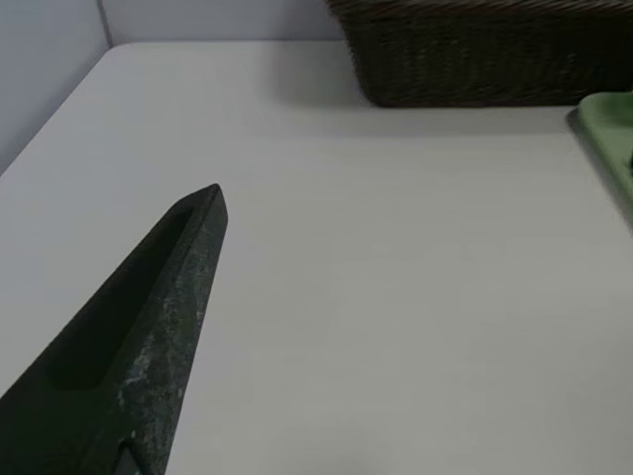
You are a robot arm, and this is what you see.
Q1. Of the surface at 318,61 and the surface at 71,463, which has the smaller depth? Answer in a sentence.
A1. Looking at the surface at 318,61 and the surface at 71,463, what sits nearer the lens is the surface at 71,463.

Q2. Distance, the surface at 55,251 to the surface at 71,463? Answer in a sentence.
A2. distance from the surface at 55,251 to the surface at 71,463 is roughly 33.6 cm

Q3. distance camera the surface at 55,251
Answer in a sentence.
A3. The image puts the surface at 55,251 at a depth of 37.8 cm.

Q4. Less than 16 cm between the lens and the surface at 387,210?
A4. Nope

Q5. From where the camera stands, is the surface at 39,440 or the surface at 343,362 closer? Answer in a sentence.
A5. When the surface at 39,440 and the surface at 343,362 are compared by distance to the camera, the closer is the surface at 39,440.

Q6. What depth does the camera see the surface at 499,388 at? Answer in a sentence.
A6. The distance from the camera to the surface at 499,388 comes out to 27.5 cm.

